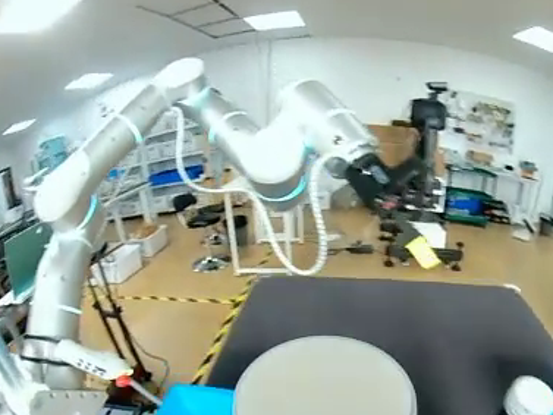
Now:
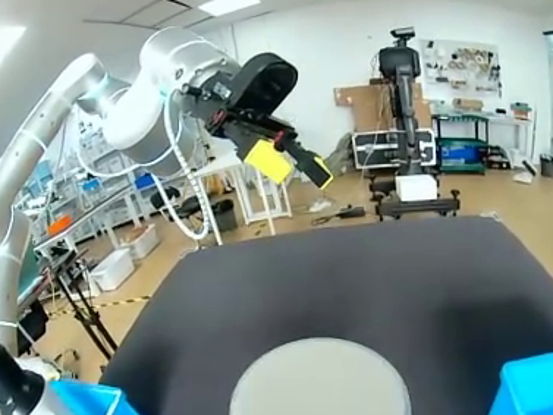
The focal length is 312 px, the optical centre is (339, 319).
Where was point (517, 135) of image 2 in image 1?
[520, 192]
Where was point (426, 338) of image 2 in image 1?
[479, 378]
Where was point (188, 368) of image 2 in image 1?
hidden
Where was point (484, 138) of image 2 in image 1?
[490, 192]
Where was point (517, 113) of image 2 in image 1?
[523, 172]
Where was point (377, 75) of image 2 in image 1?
[402, 118]
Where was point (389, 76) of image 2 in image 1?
[417, 126]
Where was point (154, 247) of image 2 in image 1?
[162, 247]
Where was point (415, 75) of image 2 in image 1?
[441, 129]
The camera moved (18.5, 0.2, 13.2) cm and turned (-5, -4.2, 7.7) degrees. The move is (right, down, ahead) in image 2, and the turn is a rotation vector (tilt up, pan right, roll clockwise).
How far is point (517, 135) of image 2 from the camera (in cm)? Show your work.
Match in image 1: (520, 192)
Lens distortion: too large to triangulate
Estimated depth ≈ 316.4 cm
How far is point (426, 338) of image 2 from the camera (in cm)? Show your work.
Match in image 1: (479, 378)
Lens distortion: too large to triangulate
Estimated depth ≈ 34.0 cm
